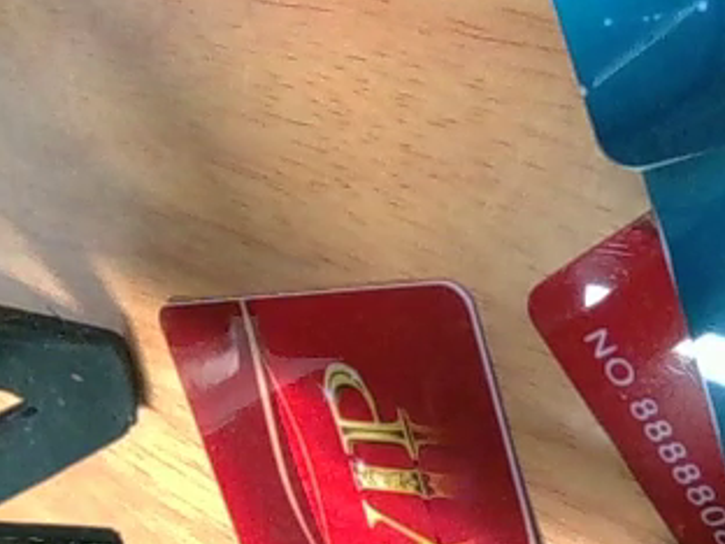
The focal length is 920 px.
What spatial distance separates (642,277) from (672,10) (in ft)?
0.07

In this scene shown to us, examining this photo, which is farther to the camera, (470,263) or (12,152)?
(12,152)

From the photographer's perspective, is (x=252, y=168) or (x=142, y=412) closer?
(x=252, y=168)

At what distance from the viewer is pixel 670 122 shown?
0.06 m

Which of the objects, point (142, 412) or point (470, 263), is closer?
point (470, 263)

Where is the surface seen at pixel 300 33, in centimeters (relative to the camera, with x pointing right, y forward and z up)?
(-0.6, 9.1, 2.3)

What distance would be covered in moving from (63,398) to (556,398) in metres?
0.08

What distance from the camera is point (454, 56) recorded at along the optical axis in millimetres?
80

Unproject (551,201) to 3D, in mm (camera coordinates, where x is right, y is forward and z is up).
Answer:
(16, 78, 6)

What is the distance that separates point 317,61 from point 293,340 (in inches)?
1.33

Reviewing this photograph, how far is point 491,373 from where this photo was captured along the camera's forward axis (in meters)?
0.09

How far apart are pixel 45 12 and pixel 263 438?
0.06 metres

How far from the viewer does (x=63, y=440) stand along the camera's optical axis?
0.14 m

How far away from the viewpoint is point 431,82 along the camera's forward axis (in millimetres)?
82

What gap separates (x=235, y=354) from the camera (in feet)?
0.39

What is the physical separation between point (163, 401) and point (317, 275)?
0.05m

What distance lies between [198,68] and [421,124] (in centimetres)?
3.1

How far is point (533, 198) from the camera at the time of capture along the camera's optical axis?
0.260 feet

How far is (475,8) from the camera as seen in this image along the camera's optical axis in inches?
3.01

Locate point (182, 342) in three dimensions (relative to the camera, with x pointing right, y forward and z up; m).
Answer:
(-0.025, 0.126, -0.010)

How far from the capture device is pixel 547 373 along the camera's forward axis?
0.09m
